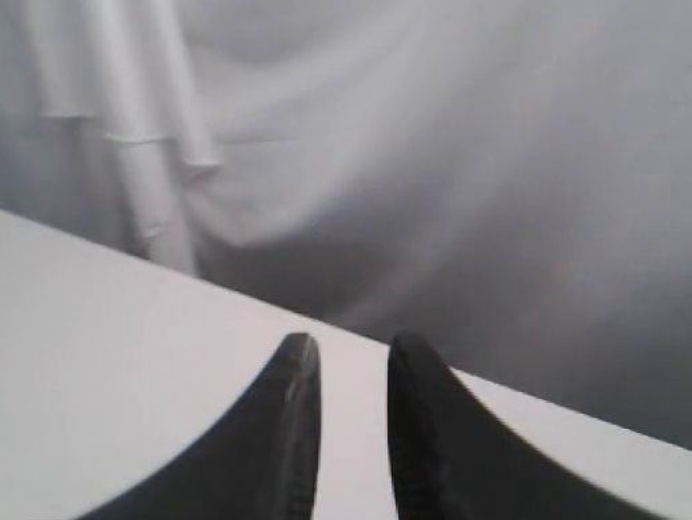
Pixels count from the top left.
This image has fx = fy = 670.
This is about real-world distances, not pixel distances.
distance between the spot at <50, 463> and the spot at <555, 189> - 539 millimeters
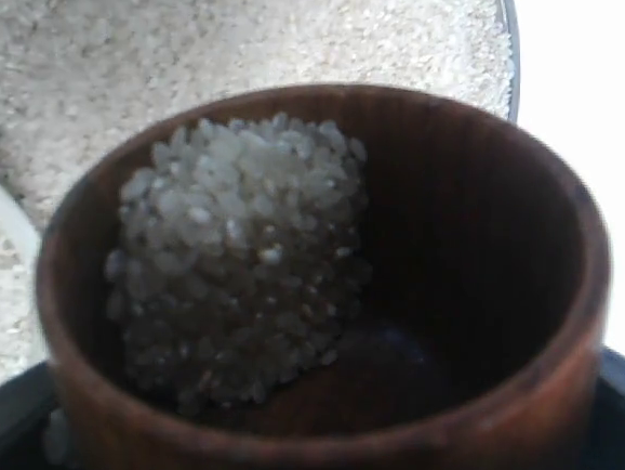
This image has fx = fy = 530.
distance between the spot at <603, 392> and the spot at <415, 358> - 47 millimeters
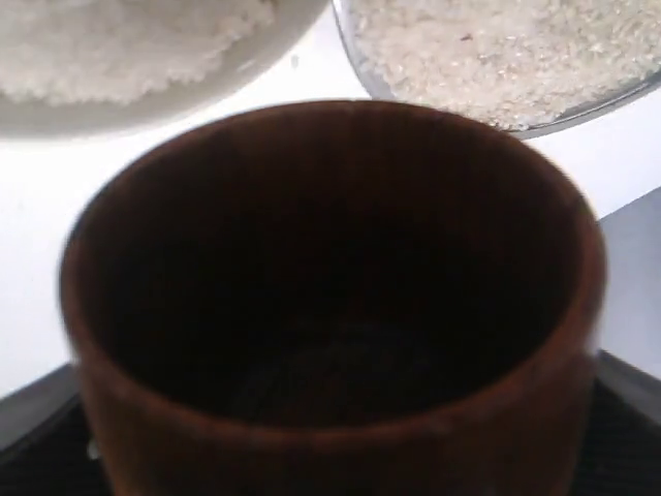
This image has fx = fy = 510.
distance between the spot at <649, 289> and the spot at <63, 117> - 701 millimeters
